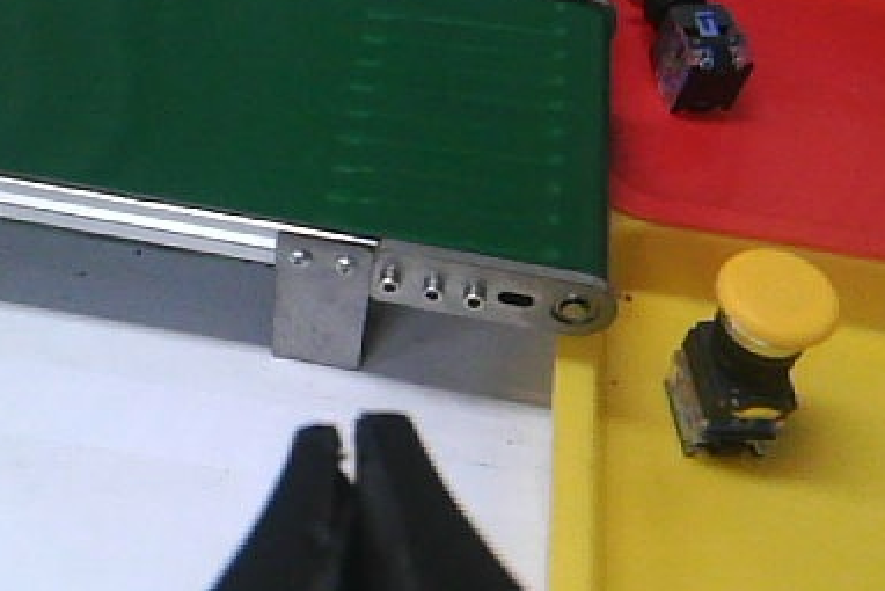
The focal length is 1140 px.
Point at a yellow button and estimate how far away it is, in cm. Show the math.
Location: (779, 304)
Edge pixels: (757, 249), (798, 350)
Apparent size = sqrt((798 - 757)^2 + (350 - 249)^2) = 109 px
Actual size ≈ 3.6 cm
Depth = focal length * actual size / apparent size = 1140 * 3.6 / 109 = 37.7 cm
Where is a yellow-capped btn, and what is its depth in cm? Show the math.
Location: (728, 385)
Edge pixels: (701, 450), (798, 257)
Apparent size = sqrt((798 - 701)^2 + (450 - 257)^2) = 216 px
Actual size ≈ 7.6 cm
Depth = focal length * actual size / apparent size = 1140 * 7.6 / 216 = 40.1 cm
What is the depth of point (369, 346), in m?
0.434
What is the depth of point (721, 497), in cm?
39.5
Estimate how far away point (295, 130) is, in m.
0.411
